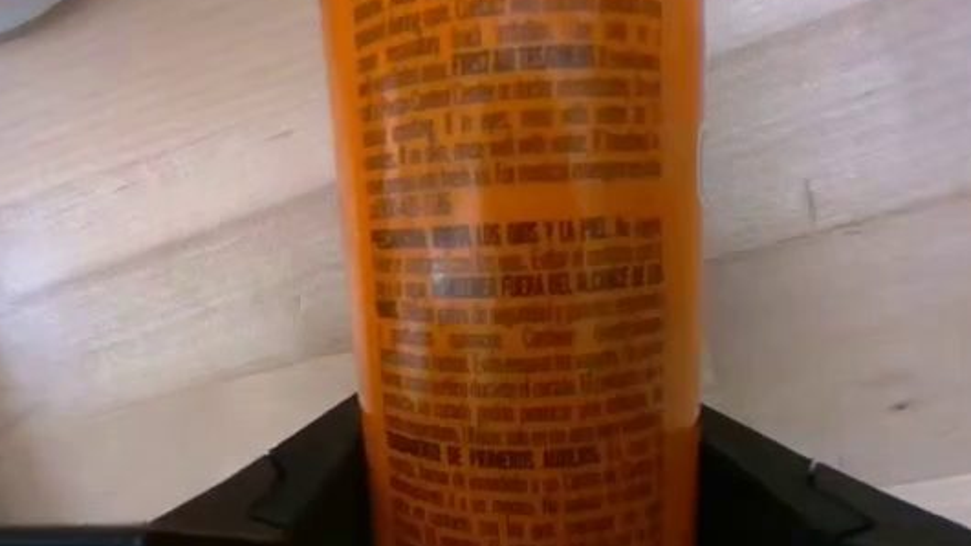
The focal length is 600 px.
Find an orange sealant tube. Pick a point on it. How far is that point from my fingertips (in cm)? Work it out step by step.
Where the fingertips would meet: pixel (500, 411), depth ≈ 11.0 cm
Orange sealant tube: pixel (515, 76), depth ≈ 6.0 cm
Forward = object depth - fingertip depth = 6.0 - 11.0 = -5.0 cm
Right of the fingertips ≈ -0.3 cm
Down from the fingertips ≈ -4.2 cm
Straight-line distance = sqrt(forward^2 + right^2 + down^2) = sqrt((-5.0)^2 + (-0.3)^2 + (-4.2)^2) = 6.5 cm
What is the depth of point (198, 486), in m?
0.116
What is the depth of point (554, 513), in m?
0.064
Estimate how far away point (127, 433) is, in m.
0.115
